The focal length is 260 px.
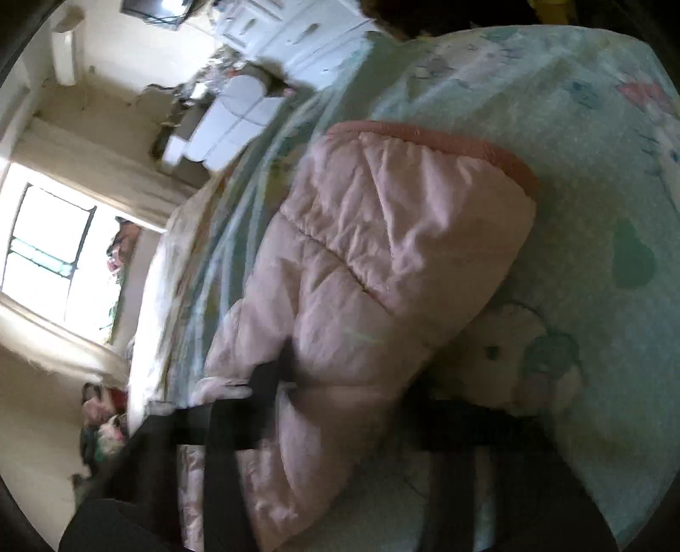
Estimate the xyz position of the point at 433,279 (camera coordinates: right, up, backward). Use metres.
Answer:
(0.029, 0.000, -0.076)

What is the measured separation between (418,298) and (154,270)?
44.82 inches

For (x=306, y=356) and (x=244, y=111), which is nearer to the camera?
(x=306, y=356)

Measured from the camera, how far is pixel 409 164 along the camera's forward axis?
9.3cm

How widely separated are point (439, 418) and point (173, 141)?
2105 mm

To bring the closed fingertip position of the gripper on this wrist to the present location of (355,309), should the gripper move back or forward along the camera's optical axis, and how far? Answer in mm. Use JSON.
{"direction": "back", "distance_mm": 44}

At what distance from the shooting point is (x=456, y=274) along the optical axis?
2.95 inches

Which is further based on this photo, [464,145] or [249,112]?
[249,112]

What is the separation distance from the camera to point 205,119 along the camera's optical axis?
117.5 centimetres

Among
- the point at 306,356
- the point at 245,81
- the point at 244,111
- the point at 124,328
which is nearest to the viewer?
the point at 306,356

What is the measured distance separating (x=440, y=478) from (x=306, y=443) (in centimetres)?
5.2

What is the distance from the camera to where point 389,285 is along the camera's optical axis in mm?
81

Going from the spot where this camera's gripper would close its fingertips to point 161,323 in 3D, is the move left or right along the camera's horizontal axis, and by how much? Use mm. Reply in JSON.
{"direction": "left", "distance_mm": 362}

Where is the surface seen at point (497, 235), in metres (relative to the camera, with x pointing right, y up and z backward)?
(0.051, 0.014, -0.071)

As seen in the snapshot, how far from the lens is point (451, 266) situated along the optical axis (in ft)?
0.24

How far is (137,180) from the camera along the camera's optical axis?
1.79 metres

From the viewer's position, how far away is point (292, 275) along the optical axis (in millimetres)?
113

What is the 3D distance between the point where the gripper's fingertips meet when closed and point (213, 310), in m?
0.15

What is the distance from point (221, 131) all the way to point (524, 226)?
65.69 inches

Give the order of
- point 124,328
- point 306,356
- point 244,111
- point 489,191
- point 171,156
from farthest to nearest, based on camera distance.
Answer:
point 124,328
point 171,156
point 244,111
point 306,356
point 489,191

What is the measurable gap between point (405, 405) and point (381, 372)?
0.61 inches

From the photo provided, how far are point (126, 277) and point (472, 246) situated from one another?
9.284 ft

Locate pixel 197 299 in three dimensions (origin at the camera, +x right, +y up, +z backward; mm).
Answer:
(-159, -23, -265)

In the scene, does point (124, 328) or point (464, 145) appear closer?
point (464, 145)

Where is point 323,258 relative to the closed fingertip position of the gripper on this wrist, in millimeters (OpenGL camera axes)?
(-7, 45, 24)

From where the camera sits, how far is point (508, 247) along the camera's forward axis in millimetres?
72

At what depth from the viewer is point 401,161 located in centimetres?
9.4
